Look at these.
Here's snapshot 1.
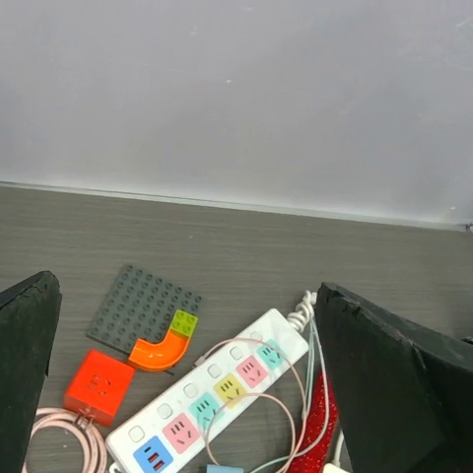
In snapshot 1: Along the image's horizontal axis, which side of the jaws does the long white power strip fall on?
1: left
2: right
1
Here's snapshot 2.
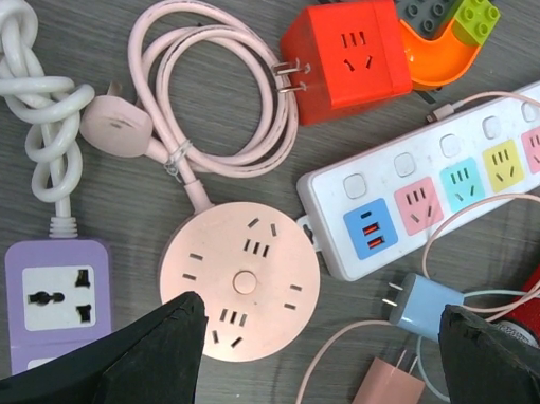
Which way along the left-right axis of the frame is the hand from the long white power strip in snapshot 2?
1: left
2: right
1
